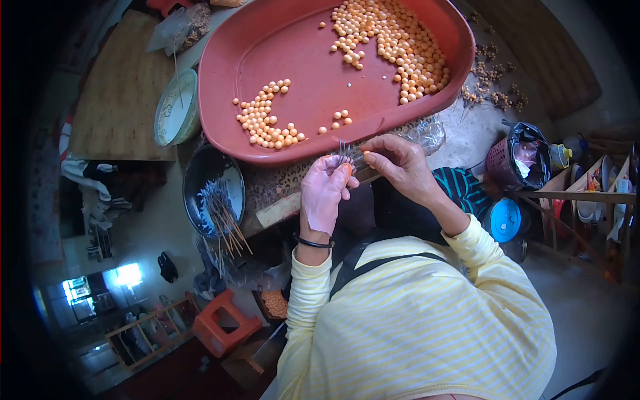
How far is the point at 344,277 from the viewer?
343 millimetres

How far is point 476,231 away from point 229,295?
1206 mm

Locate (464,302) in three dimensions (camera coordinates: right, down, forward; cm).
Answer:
(14.5, 12.0, 18.6)

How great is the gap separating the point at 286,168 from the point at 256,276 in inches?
23.33

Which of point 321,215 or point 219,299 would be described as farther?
point 219,299

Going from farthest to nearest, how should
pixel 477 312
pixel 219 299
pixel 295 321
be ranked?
pixel 219 299, pixel 295 321, pixel 477 312

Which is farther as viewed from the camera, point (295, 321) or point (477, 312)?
point (295, 321)

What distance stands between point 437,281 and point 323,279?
0.181 meters

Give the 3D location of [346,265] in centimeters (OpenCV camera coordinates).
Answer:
(1.1, 11.5, 34.7)

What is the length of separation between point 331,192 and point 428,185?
0.444 ft

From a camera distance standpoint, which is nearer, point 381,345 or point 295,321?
point 381,345

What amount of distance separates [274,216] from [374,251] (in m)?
0.200

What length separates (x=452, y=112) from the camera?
28.26 inches

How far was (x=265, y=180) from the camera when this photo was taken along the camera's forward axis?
0.382 m

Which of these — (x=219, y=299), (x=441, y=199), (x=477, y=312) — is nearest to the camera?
(x=477, y=312)

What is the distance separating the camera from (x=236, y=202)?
399mm

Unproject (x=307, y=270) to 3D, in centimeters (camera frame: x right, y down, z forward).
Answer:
(-4.8, 10.4, 29.1)

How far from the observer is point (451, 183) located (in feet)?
2.123

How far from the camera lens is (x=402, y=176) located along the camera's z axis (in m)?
0.270

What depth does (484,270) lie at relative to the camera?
26.6 centimetres

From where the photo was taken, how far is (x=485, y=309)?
165mm

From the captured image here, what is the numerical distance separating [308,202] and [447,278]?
0.215m

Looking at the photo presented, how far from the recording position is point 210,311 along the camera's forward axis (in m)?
0.815
